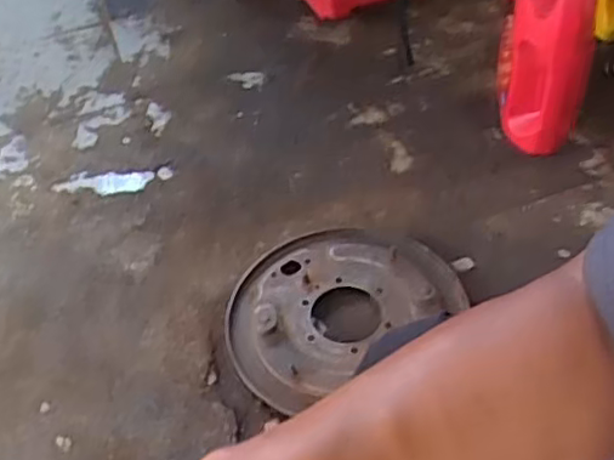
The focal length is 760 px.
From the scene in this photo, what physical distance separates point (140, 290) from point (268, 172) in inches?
10.19

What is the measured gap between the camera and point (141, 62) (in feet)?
4.472

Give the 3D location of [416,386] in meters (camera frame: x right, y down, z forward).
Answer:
(0.049, 0.070, 0.343)

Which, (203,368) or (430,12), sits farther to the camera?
(430,12)

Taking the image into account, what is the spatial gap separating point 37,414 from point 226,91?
61.3 centimetres

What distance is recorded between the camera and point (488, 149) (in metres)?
1.084

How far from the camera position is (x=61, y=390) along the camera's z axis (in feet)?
3.064

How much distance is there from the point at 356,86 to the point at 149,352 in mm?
514

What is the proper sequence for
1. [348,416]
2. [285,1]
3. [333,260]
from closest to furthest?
1. [348,416]
2. [333,260]
3. [285,1]

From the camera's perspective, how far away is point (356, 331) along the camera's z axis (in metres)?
0.932

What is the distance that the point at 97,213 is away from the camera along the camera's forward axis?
113.2cm

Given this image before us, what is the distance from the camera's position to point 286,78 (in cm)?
129.0

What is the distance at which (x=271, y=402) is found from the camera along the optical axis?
2.913ft

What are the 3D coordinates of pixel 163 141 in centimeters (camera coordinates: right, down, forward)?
(-23.2, -14.3, 122.4)

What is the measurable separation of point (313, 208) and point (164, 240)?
0.713 feet

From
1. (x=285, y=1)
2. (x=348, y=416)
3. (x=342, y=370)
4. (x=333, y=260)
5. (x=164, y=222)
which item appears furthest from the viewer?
(x=285, y=1)

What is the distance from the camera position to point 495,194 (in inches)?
40.64

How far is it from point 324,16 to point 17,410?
770 millimetres

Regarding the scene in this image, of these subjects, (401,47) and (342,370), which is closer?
(342,370)

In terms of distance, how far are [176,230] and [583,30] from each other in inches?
23.29

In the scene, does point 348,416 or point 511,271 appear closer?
point 348,416

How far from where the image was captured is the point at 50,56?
1.434 meters

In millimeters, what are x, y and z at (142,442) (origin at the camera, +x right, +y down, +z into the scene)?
(-188, 243, 870)
